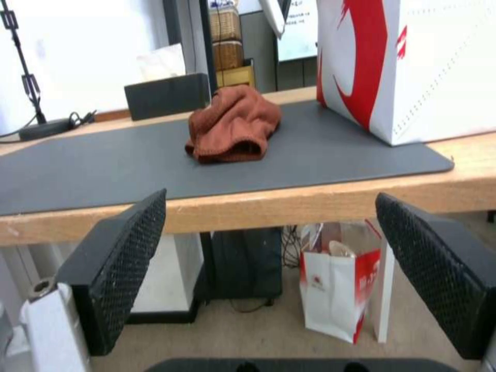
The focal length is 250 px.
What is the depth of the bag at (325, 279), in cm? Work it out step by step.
True span ≈ 27.5 cm
Opposite edges: (300, 278), (373, 282)
Apparent span = √((373 − 300)² + (282 − 278)²) = 73 px
Distance = focal length × true span ÷ apparent span = 250 × 27.5 ÷ 73 = 94.2 cm
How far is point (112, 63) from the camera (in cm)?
86.1
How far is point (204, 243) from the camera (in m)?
1.256
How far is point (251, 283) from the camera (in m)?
1.211
